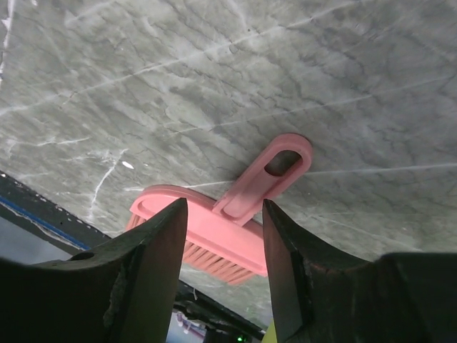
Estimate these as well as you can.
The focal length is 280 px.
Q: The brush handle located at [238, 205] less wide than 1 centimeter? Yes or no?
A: no
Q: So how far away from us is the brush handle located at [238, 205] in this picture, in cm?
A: approx. 17.5 centimeters
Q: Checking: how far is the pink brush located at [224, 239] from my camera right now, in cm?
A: approx. 20.9 centimeters
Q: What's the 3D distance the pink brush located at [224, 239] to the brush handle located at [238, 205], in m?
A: approx. 0.046 meters
